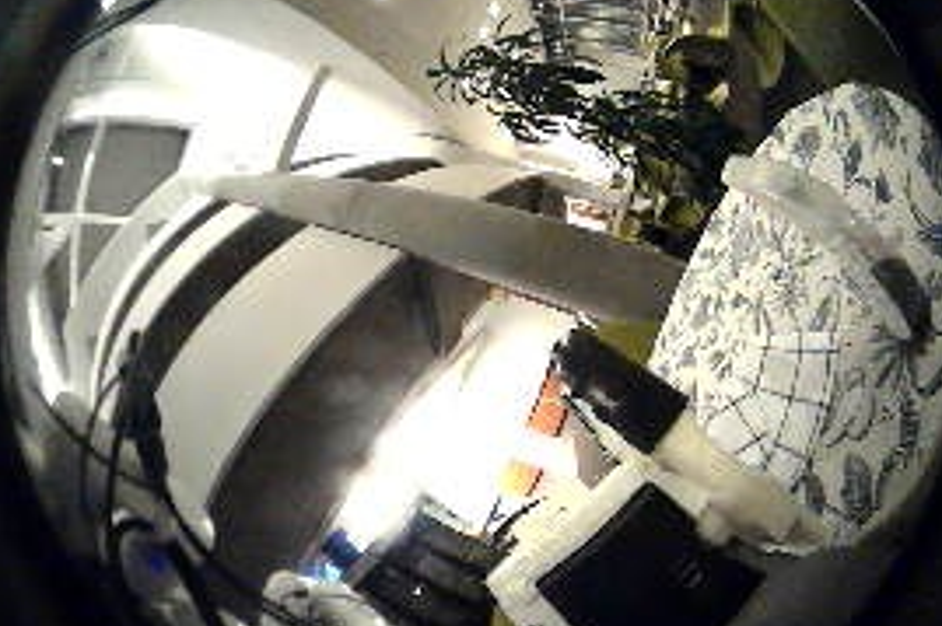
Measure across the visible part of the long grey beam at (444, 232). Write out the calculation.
Actual size ≈ 59.0 cm
Opposite edges: (435, 263), (455, 196)
Apparent size = √((455 - 435)² + (263 - 196)²) = 70 px
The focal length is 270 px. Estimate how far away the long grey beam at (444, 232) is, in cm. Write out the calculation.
Distance from the camera = focal length · actual size / apparent size = 270 · 59.0 / 70 = 227.6 cm
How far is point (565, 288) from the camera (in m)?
1.867
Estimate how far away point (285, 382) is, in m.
1.474
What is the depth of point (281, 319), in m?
1.754
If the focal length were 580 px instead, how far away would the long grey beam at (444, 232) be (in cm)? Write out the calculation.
Distance from the camera = focal length · actual size / apparent size = 580 · 59.0 / 70 = 488.9 cm
